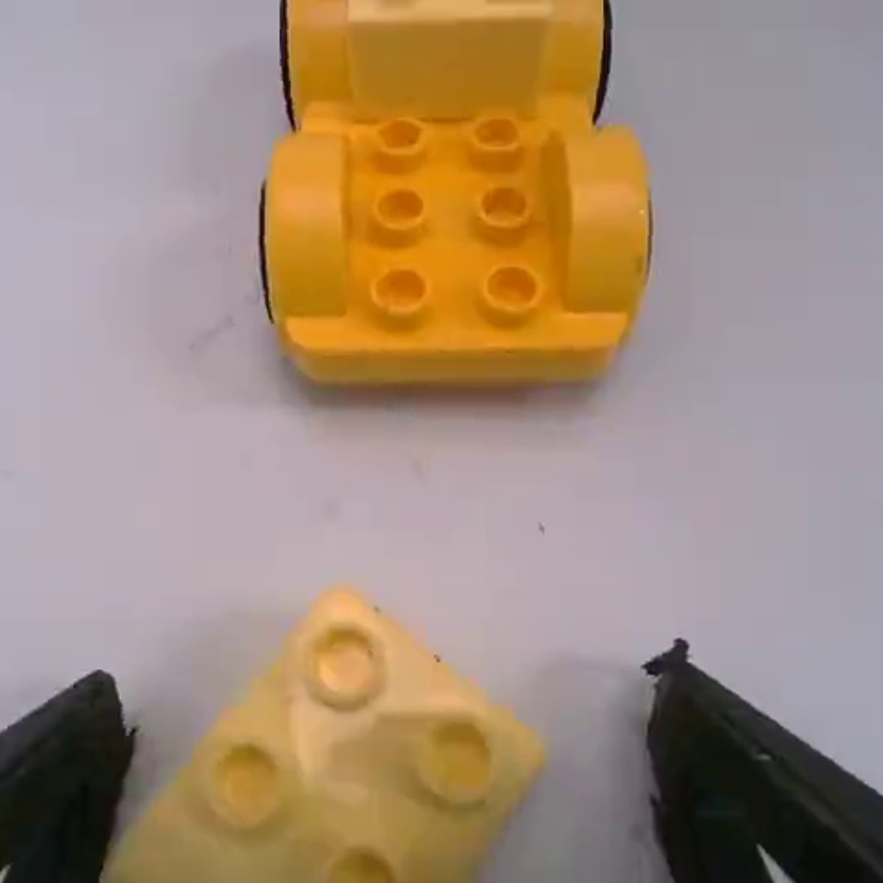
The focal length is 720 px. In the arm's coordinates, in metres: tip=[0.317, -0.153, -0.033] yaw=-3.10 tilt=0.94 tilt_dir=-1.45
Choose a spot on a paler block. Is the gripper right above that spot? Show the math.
Paler block: pixel (361, 764)
Where the gripper would land: (387, 709)
Error right in the picture ≈ -0.002 m
Error up in the picture ≈ -0.007 m
Picture right, in the arm's axes = (cos(yaw), sin(yaw)) = (cos(-3.10), sin(-3.10)) = (-0.999, -0.042)
Picture up, in the arm's axes = (-sin(yaw), cos(yaw)) = (0.042, -0.999)
Move = error right × picture right + error up × picture up = -0.002 × (-0.999, -0.042) + (-0.007) × (0.042, -0.999) = (0.002, 0.007) m
New position = tip + move = (0.317, -0.153) + (0.002, 0.007) = (0.319, -0.146) m
Distance to move = √(0.002² + 0.007²) = 0.007 m
Lined up (within 0.02 m)? 0.007 < 0.02, so yes
